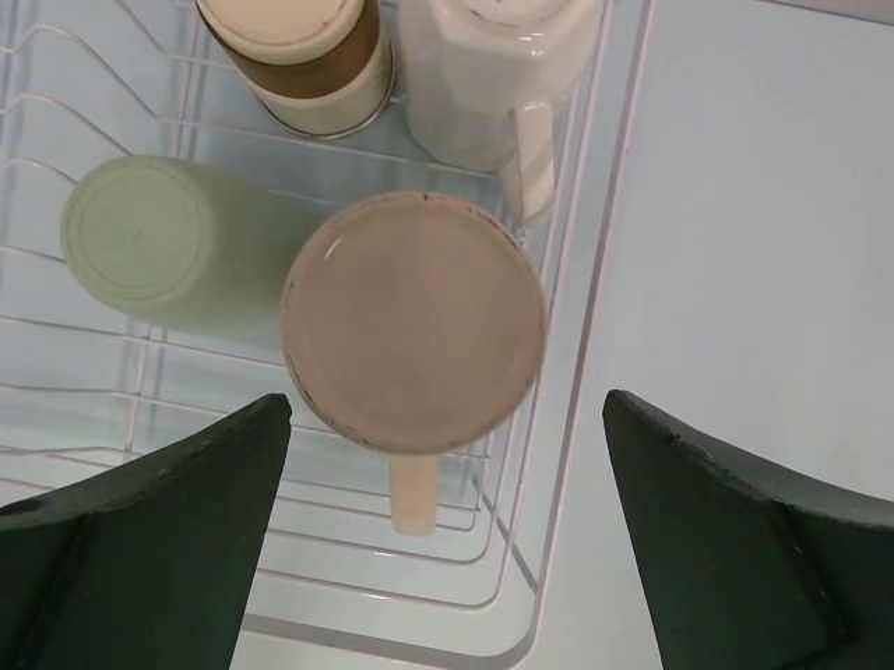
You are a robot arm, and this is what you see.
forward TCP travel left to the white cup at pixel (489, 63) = 11 centimeters
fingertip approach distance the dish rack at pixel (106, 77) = 22 centimeters
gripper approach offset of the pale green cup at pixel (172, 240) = 6 centimeters
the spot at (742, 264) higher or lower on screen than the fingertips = higher
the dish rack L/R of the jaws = left
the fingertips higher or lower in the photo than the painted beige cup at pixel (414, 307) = lower
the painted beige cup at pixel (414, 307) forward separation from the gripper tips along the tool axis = 2 centimeters
